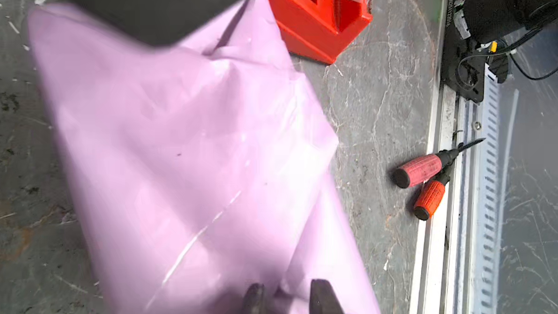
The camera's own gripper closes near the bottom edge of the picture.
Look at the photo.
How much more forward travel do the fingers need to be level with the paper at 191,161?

1.5cm

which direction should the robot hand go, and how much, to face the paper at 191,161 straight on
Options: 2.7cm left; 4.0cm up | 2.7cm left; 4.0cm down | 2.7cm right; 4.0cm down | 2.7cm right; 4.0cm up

2.7cm left; 4.0cm up

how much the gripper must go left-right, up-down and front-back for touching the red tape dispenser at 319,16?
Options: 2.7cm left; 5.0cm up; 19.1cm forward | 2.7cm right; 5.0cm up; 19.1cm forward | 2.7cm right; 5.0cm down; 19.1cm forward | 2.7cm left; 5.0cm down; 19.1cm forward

2.7cm right; 5.0cm up; 19.1cm forward

